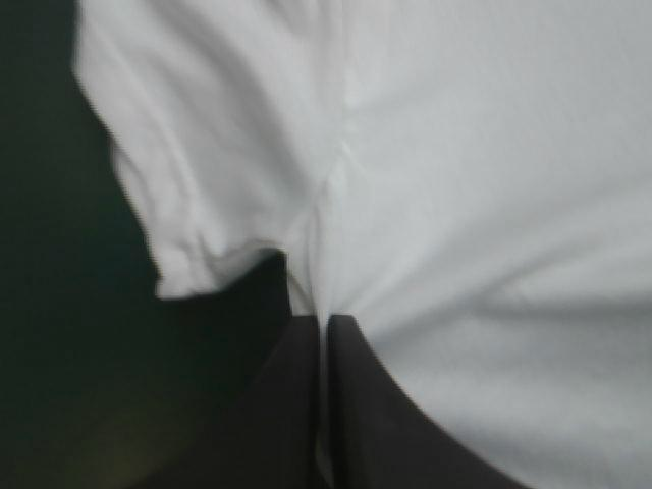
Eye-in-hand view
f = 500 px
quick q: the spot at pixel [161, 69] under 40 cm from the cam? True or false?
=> True.
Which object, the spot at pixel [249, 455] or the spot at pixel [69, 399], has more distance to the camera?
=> spot at pixel [69, 399]
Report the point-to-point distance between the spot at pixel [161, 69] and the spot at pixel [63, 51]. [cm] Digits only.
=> 4.6
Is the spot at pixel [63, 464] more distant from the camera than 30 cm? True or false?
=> False.
